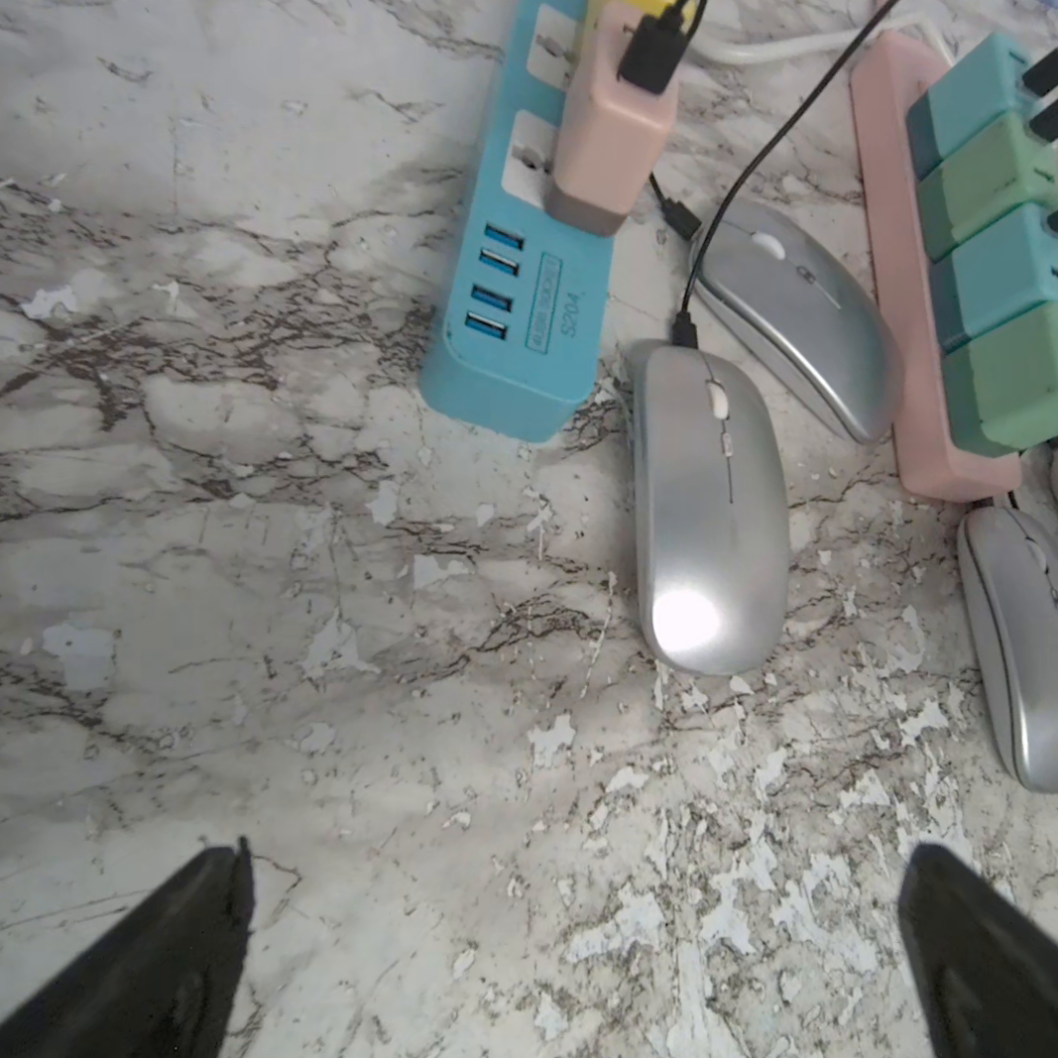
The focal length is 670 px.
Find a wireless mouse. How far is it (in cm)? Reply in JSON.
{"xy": [787, 298], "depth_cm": 26.5}
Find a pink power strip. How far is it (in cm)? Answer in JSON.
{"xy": [940, 472], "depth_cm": 27.7}
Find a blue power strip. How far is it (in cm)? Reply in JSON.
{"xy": [510, 365], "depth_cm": 19.8}
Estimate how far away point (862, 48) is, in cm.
37.4
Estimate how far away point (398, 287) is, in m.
0.226
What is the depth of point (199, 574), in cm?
18.0
